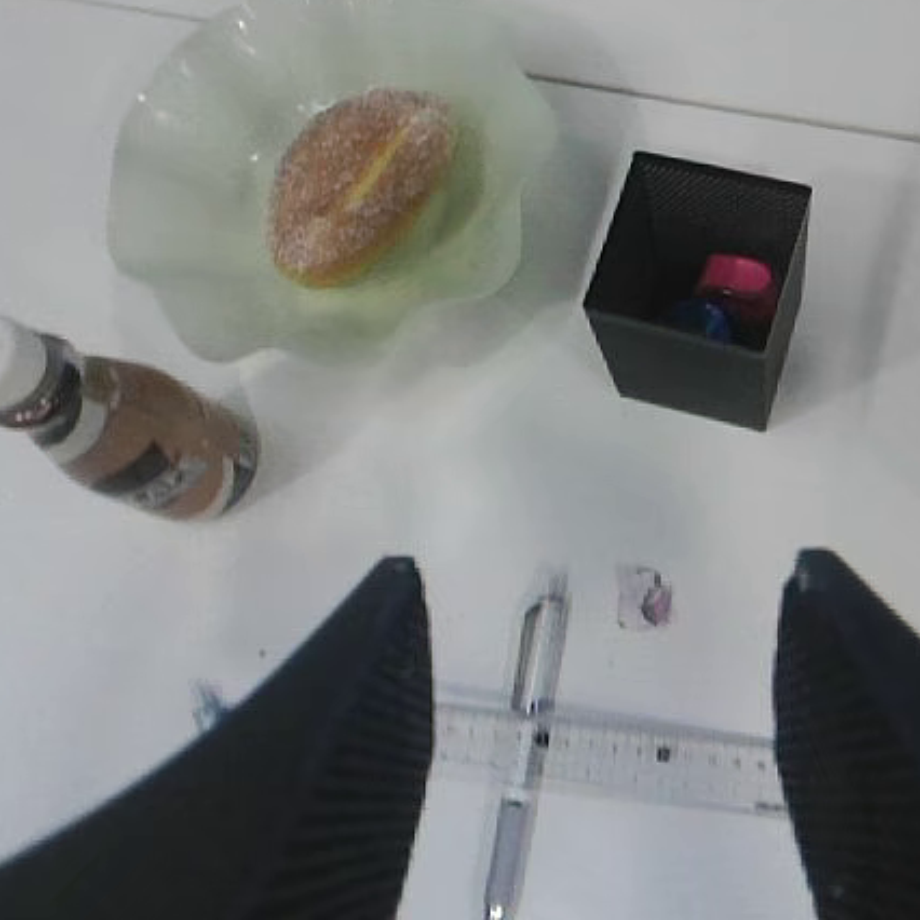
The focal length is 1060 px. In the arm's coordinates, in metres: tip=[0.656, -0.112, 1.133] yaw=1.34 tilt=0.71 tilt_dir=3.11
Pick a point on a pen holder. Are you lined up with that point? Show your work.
Pen holder: pixel (685, 212)
Where the gripper would land if it went straight down: (714, 627)
Gap right in the picture ~ -0.004 m
Gap up in the picture ~ 0.170 m
Picture right, in the arm's axes = (cos(yaw), sin(yaw)) = (cos(1.34), sin(1.34)) = (0.229, 0.973)
Picture up, in the arm's axes = (-sin(yaw), cos(yaw)) = (-0.973, 0.229)
Move = gap right * picture right + gap up * picture up = -0.004 * (0.229, 0.973) + 0.170 * (-0.973, 0.229) = (-0.166, 0.035) m
New position = tip + move = (0.656, -0.112) + (-0.166, 0.035) = (0.490, -0.077) m
Distance to move = sqrt((-0.166)**2 + 0.035**2) = 0.170 m
Lined up (within 0.02 m)? 0.170 >= 0.02, so no
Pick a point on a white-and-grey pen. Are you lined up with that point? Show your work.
White-and-grey pen: pixel (547, 616)
Where the gripper would land if it went straight down: (714, 627)
Gap right in the picture ~ -0.071 m
Gap up in the picture ~ 0.005 m
Picture right, in the arm's axes = (cos(yaw), sin(yaw)) = (cos(1.34), sin(1.34)) = (0.229, 0.973)
Picture up, in the arm's axes = (-sin(yaw), cos(yaw)) = (-0.973, 0.229)
Move = gap right * picture right + gap up * picture up = -0.071 * (0.229, 0.973) + 0.005 * (-0.973, 0.229) = (-0.021, -0.068) m
New position = tip + move = (0.656, -0.112) + (-0.021, -0.068) = (0.635, -0.180) m
Distance to move = sqrt((-0.021)**2 + (-0.068)**2) = 0.071 m
Lined up (within 0.02 m)? 0.071 >= 0.02, so no
